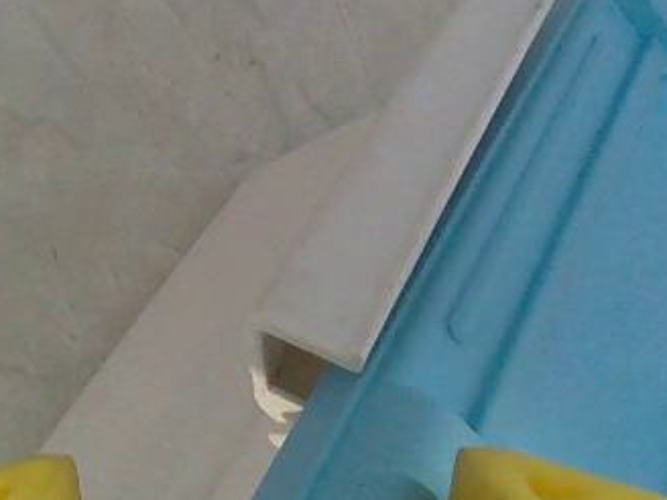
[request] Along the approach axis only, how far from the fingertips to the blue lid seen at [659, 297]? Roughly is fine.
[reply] That'd be 0.04 m.
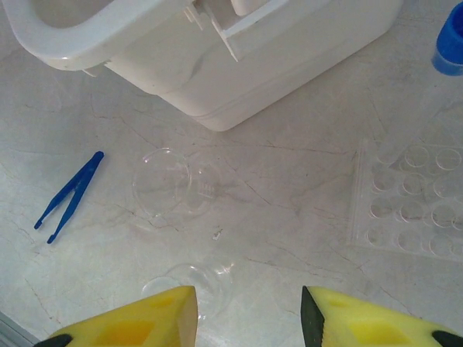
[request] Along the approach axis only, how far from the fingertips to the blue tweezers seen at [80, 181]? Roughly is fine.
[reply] That'd be 0.21 m.
